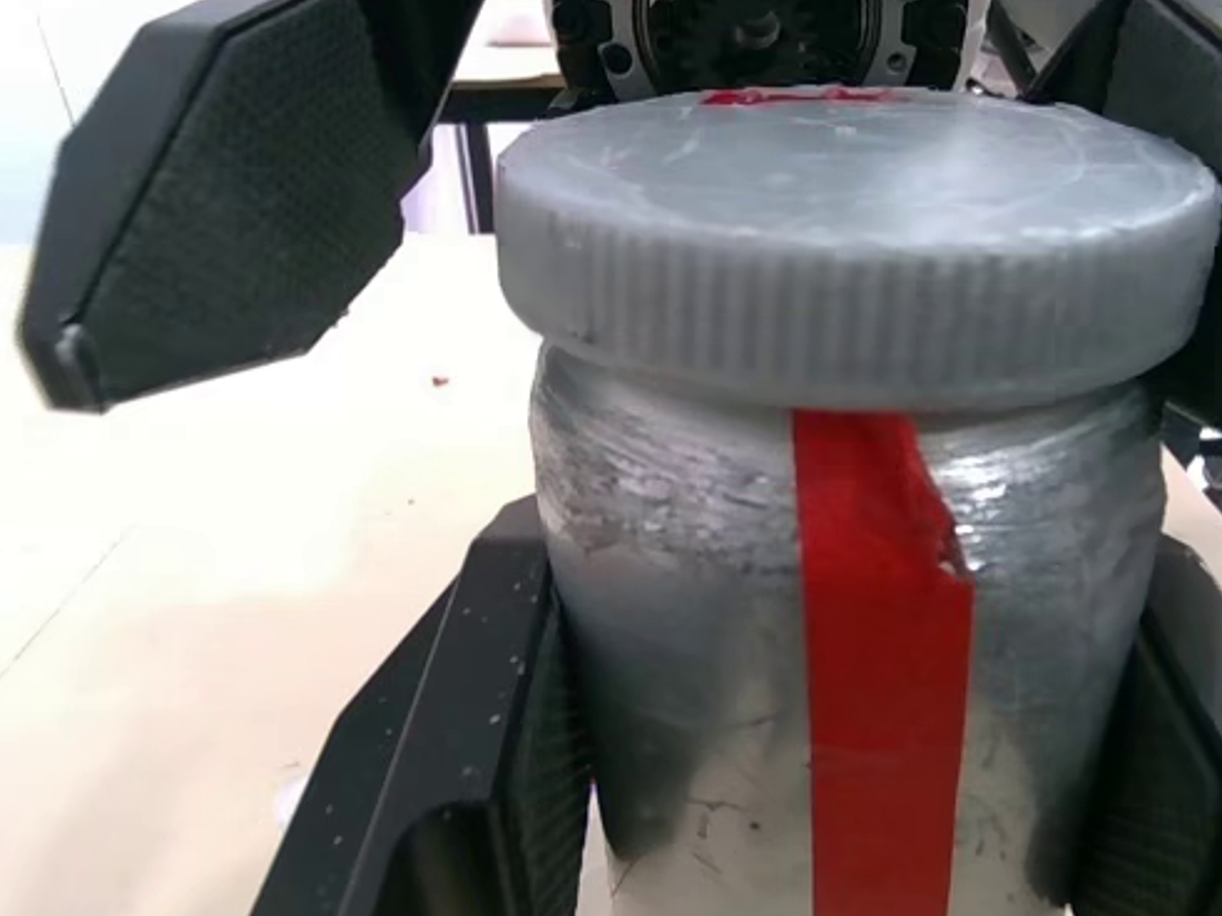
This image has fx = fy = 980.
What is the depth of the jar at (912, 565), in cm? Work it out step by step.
True size ≈ 4.1 cm
Edges: (553, 565), (1153, 565)
Size in the image = 1153 − 553 = 600 px
Distance from the camera = focal length × true size / size in the image = 980 × 4.1 / 600 = 6.7 cm
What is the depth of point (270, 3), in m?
0.072
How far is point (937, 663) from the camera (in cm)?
6.0
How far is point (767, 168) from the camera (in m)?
0.063
